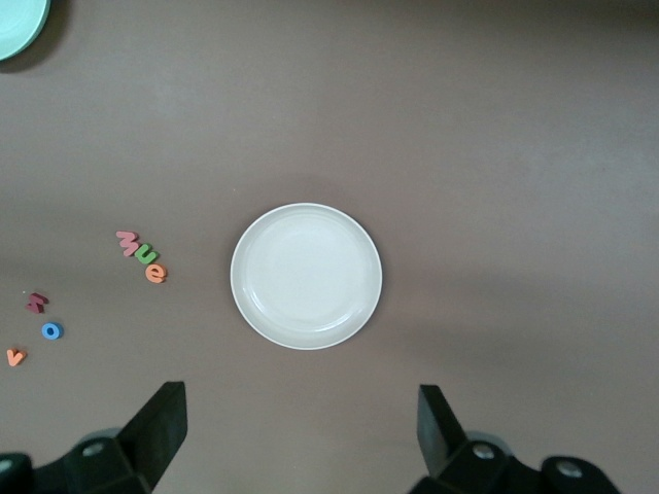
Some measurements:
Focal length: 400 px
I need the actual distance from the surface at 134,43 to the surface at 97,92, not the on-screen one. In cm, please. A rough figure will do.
About 8 centimetres apart.
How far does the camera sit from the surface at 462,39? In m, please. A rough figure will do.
About 0.49 metres.
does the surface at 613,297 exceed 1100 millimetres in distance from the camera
No
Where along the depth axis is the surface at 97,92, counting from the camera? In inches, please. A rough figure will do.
20 inches from the camera.
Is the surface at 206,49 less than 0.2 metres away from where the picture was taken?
No
